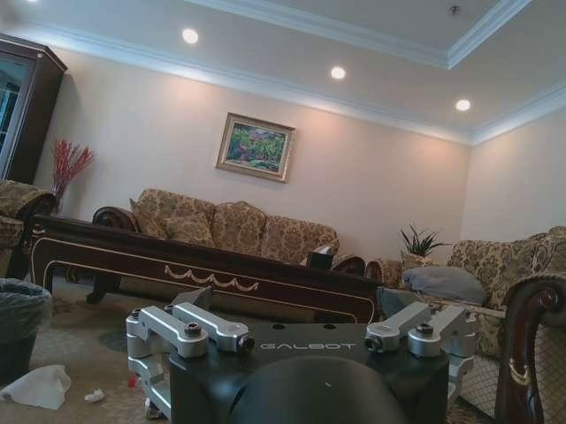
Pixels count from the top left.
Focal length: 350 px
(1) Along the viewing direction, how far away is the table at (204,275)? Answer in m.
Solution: 1.579 metres
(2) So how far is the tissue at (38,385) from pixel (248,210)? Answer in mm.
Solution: 2509 millimetres
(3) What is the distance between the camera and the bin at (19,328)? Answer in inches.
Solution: 37.5 inches
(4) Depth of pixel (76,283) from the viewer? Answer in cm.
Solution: 262.3 centimetres
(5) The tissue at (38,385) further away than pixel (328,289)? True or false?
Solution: false
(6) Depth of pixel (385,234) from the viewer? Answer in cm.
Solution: 375.4 centimetres
